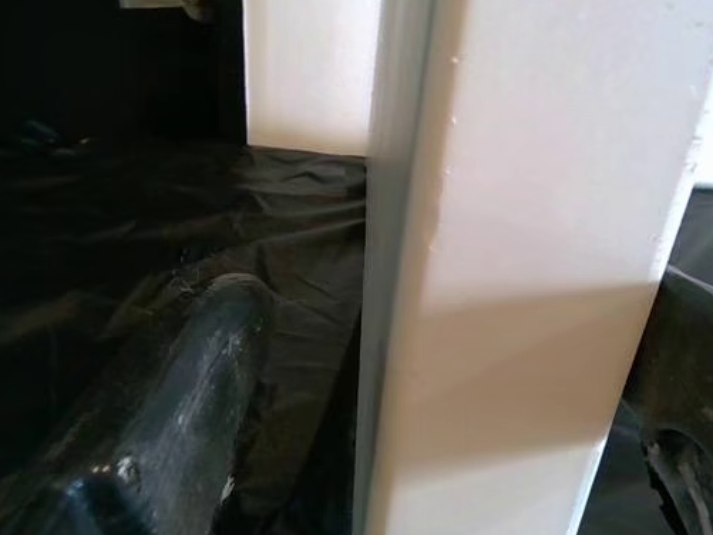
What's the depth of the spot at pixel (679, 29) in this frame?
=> around 6.1 centimeters
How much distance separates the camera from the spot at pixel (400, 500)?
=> around 9.3 centimeters
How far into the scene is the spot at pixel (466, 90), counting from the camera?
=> around 6.5 centimeters
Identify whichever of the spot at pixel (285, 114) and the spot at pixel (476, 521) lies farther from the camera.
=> the spot at pixel (285, 114)
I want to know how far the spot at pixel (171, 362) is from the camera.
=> around 6.9 centimeters
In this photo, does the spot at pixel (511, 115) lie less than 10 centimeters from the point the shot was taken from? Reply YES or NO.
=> YES
